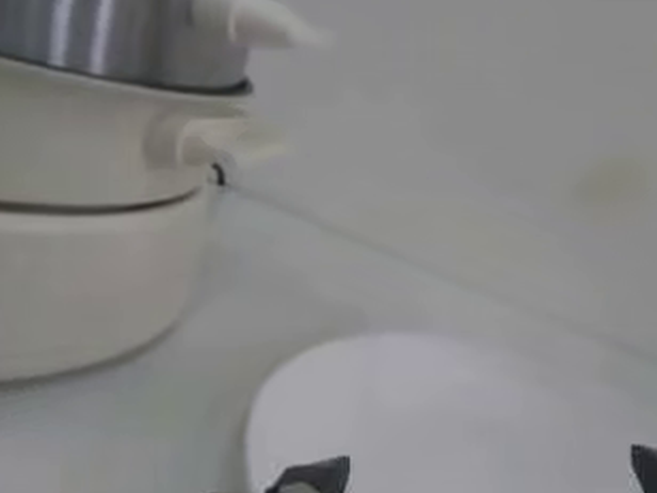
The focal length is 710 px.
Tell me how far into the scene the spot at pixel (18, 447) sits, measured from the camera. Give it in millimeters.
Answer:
318 millimeters
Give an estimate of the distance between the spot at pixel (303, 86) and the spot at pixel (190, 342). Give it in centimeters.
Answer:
35.9 centimeters
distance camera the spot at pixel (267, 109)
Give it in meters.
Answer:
0.738 meters
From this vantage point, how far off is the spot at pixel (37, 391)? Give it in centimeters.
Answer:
35.8 centimeters
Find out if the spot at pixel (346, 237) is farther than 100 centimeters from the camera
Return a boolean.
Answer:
false
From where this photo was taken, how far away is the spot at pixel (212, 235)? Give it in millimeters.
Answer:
622 millimeters
